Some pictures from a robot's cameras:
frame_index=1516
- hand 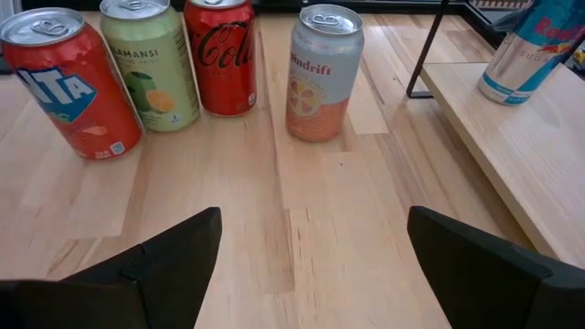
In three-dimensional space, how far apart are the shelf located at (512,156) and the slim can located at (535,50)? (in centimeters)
10.0 cm
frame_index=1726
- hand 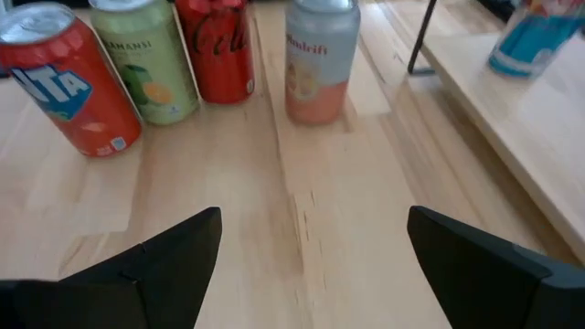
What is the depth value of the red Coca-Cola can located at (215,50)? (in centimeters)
27.8 cm
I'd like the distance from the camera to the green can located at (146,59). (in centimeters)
25.4 cm
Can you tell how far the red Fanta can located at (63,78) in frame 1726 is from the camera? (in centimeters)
21.8 cm
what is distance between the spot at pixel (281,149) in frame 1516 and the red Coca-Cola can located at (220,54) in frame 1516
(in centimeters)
11.1 cm
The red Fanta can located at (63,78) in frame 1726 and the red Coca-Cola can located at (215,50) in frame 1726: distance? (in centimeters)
12.3 cm
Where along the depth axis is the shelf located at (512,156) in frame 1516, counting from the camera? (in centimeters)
27.1 cm
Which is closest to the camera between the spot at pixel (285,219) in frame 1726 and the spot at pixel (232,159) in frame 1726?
the spot at pixel (285,219) in frame 1726
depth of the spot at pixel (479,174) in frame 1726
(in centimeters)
28.7 cm
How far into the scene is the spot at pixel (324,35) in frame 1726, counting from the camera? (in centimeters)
24.1 cm
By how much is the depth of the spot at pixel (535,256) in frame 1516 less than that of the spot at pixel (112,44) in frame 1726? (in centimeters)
17.5 cm
